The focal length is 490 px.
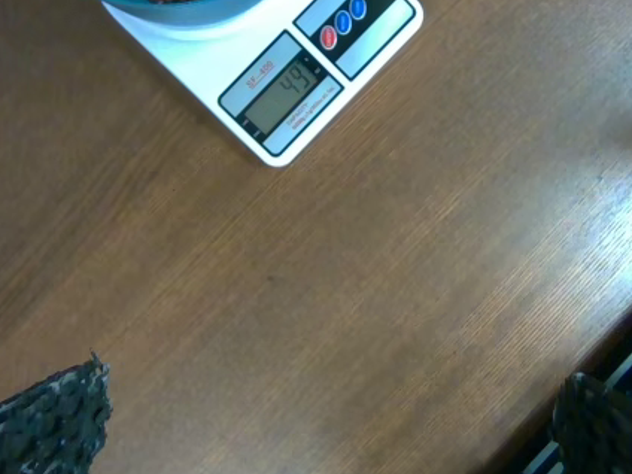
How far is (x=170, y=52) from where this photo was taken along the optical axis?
0.324m

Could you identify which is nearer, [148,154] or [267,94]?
[267,94]

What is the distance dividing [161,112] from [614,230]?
0.337 m

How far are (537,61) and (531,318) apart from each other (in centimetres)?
18.6

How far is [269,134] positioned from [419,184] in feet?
0.364

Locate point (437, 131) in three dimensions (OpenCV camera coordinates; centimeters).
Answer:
(8.7, -7.5, 34.2)

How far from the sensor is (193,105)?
34.7 centimetres

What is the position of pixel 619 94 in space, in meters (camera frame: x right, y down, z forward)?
(0.222, -0.104, 0.338)

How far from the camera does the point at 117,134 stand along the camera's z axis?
34.9 centimetres

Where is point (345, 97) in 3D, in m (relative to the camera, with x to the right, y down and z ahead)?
(0.020, -0.095, 0.329)

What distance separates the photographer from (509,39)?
1.115ft

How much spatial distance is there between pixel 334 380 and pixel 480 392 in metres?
0.105

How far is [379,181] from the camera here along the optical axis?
1.125 feet

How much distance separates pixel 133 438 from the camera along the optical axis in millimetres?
348

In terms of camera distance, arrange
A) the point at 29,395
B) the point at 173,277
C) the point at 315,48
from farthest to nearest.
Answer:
1. the point at 173,277
2. the point at 315,48
3. the point at 29,395

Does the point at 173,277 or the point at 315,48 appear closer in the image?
the point at 315,48

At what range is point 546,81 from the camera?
1.113ft

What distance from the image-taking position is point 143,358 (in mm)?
347

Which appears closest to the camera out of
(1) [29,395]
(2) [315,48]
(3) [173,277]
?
(1) [29,395]

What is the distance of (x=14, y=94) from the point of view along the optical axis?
351 mm

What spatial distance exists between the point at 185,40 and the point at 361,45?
0.118 meters

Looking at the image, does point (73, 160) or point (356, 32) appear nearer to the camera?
point (356, 32)

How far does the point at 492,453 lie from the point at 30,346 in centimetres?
33.6
